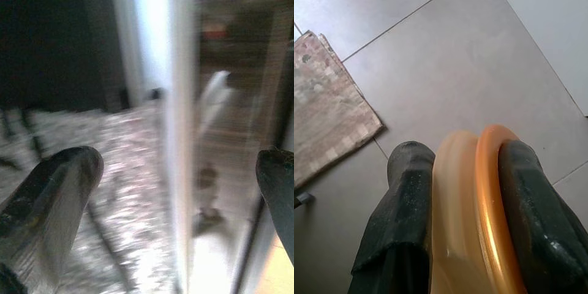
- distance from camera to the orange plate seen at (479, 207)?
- about 69mm
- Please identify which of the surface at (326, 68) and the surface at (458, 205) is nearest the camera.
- the surface at (458, 205)
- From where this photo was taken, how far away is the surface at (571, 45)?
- about 520mm
